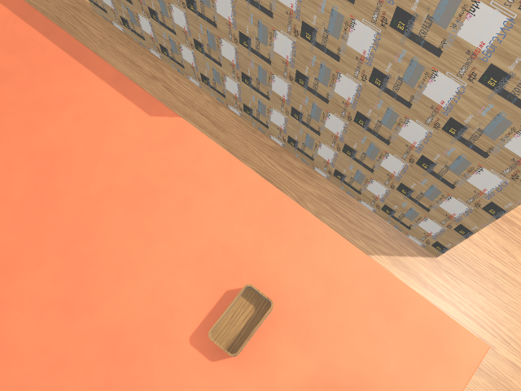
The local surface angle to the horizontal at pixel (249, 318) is 0°.
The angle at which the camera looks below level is 71°.
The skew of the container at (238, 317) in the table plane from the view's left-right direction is 52°.
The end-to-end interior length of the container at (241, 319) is 3 inches.
